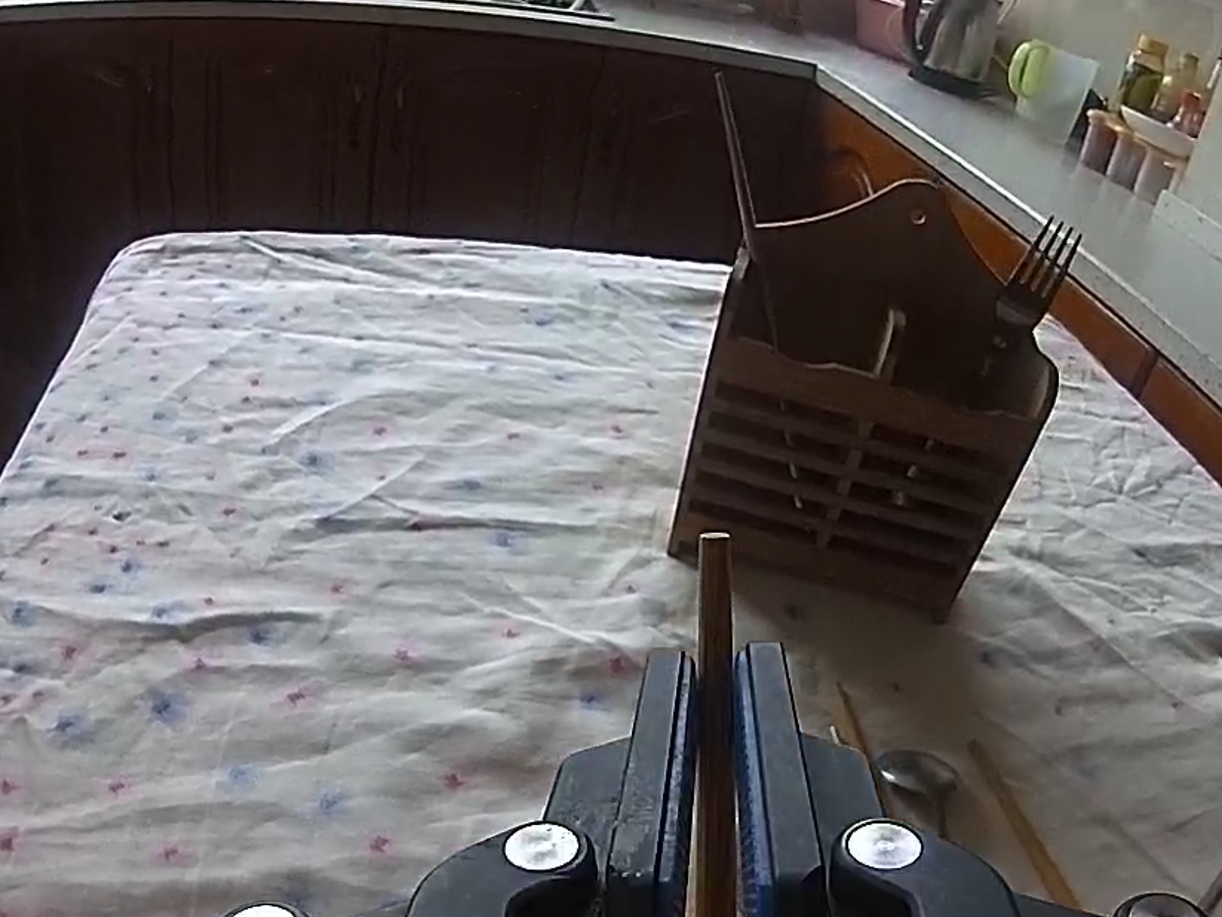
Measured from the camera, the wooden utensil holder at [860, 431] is 38.7 cm away.
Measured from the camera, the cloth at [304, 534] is 38.2 cm away.
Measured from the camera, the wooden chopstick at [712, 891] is 10.8 cm away.
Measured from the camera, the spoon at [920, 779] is 34.0 cm away.
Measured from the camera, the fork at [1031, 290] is 40.6 cm away.
